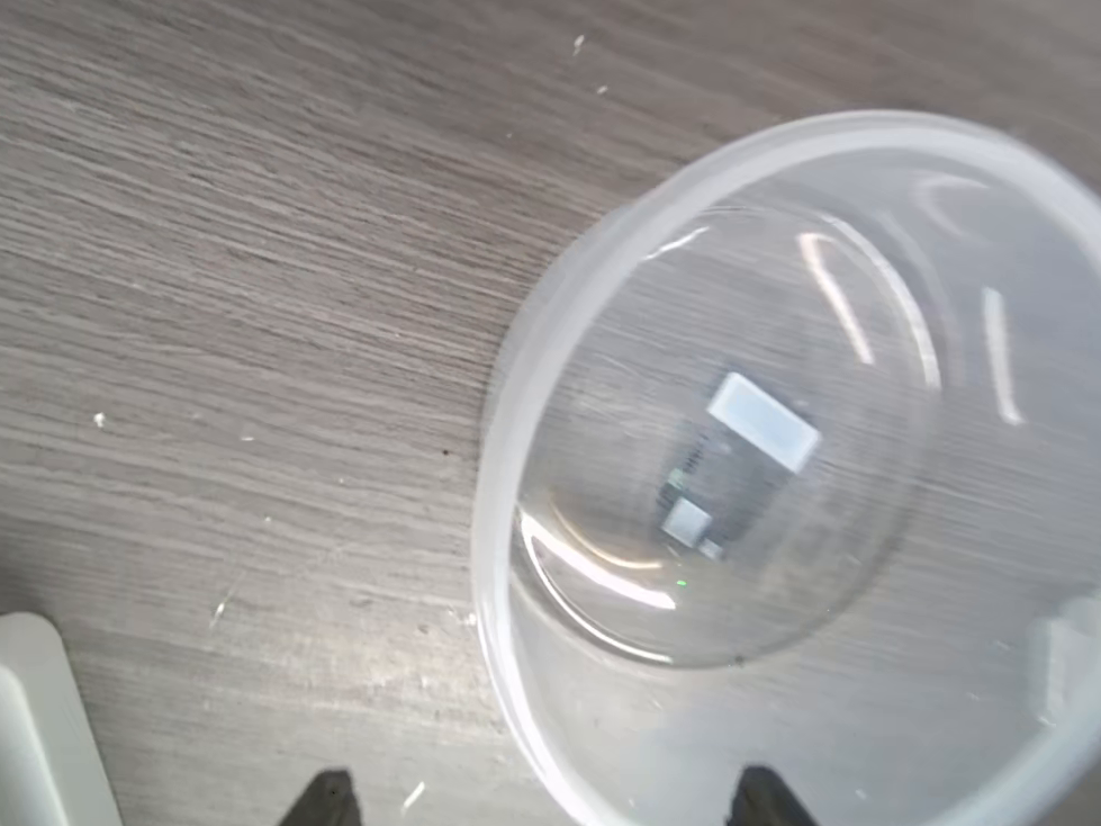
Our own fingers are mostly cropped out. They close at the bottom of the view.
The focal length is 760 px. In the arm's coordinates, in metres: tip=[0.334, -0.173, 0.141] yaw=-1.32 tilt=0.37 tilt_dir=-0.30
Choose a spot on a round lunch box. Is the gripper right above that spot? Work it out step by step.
Round lunch box: pixel (831, 496)
Where the gripper would land: (440, 509)
Offset right in the image: about 0.121 m
Offset up in the image: about -0.002 m
Image right, in the arm's axes = (cos(yaw), sin(yaw)) = (cos(-1.32), sin(-1.32)) = (0.248, -0.969)
Image up, in the arm's axes = (-sin(yaw), cos(yaw)) = (0.969, 0.248)
Move = offset right * image right + offset up * image up = 0.121 * (0.248, -0.969) + (-0.002) * (0.969, 0.248) = (0.028, -0.118) m
Goal = tip + move = (0.334, -0.173) + (0.028, -0.118) = (0.362, -0.291) m
Distance to move = sqrt(0.028^2 + (-0.118)^2) = 0.121 m
Lined up (within 0.02 m)? 0.121 >= 0.02, so no
